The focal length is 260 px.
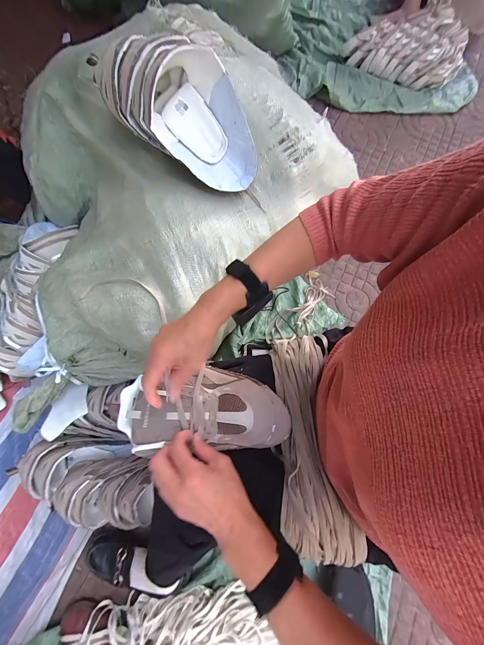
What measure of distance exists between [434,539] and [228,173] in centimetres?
62.9

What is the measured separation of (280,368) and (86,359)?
0.426 metres

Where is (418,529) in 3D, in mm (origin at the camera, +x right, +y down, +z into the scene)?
(124, 145, 181)

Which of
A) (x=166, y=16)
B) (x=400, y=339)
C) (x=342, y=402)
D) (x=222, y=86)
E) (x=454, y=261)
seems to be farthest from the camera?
(x=166, y=16)

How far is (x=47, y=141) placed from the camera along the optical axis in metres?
0.665

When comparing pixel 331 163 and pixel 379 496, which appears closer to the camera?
pixel 379 496

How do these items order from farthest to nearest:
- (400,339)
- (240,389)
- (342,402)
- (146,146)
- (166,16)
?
1. (166,16)
2. (146,146)
3. (240,389)
4. (342,402)
5. (400,339)

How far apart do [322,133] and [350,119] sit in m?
0.749

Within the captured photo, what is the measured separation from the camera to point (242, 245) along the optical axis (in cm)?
56.9

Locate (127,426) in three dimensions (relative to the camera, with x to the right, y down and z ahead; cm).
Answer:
(-18.5, 16.7, 41.7)

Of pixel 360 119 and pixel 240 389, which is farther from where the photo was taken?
pixel 360 119

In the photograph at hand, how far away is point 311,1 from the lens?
113.0 cm

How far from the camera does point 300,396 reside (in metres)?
0.413

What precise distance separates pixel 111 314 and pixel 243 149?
0.426 metres

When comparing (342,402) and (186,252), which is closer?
(342,402)

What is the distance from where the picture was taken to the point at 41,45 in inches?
38.90

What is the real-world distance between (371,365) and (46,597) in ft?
3.075

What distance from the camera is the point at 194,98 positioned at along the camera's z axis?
1.600ft

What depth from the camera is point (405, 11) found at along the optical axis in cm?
115.0

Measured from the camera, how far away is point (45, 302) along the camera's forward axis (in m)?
0.532

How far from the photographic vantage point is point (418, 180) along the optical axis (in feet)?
0.773

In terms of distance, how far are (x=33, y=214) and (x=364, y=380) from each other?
1047mm

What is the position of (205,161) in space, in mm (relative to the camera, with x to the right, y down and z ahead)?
(-76, -336, 542)
